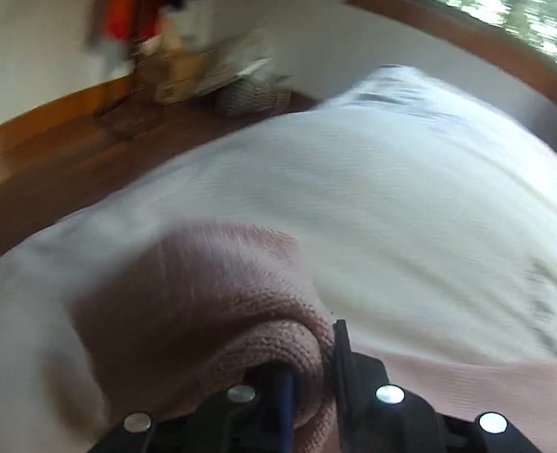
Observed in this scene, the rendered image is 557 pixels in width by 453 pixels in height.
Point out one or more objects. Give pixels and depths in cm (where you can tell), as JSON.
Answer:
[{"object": "wooden floor", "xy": [12, 175]}, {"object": "white bedspread", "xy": [423, 219], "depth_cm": 31.5}, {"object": "bunched sleeve cuff", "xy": [225, 307]}]

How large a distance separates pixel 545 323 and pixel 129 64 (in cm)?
212.6

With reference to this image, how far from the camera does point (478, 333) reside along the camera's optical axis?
8.79 inches

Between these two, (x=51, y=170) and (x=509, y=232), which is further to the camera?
(x=51, y=170)

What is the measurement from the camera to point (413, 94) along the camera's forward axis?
773 mm

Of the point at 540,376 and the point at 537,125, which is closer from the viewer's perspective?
the point at 540,376

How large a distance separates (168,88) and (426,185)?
1813mm

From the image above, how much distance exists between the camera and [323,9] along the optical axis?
5.348 ft

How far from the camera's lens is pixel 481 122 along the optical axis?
27.49 inches

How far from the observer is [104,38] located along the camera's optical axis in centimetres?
145.4

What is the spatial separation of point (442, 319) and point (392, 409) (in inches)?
7.76

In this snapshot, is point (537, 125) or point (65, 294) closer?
point (65, 294)

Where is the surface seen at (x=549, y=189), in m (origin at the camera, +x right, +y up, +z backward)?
(0.604, 0.096, -0.574)

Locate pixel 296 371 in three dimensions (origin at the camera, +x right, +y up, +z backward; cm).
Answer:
(0.4, -4.1, -8.9)

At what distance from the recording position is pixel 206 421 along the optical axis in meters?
0.063

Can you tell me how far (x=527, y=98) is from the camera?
1282 mm

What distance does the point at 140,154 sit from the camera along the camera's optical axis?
148.6 centimetres

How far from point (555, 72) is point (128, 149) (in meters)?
2.172
